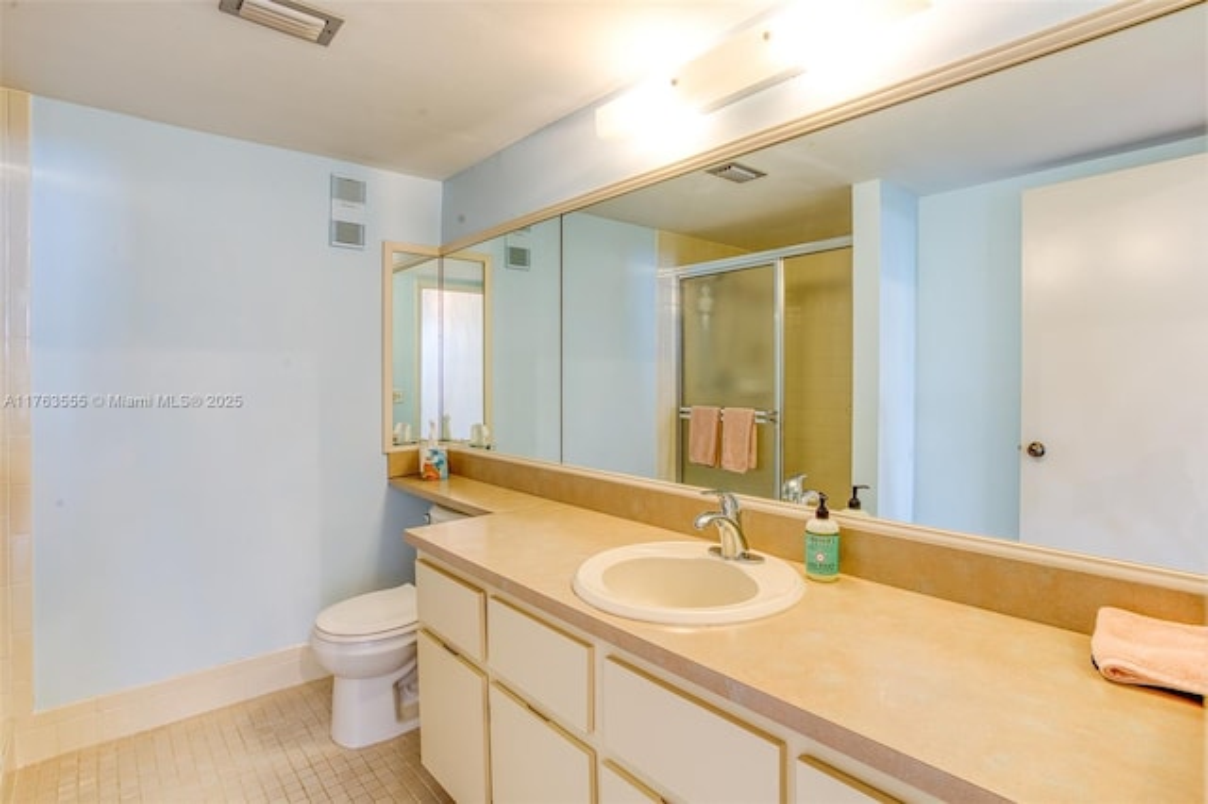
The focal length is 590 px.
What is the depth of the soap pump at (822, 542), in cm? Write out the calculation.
Edge pixels: (822, 492), (822, 581)
True size ~ 19.9 cm
Size in pixels = 581 - 492 = 89 px
Depth = focal length * true size / size in pixels = 590 * 19.9 / 89 = 131.9 cm
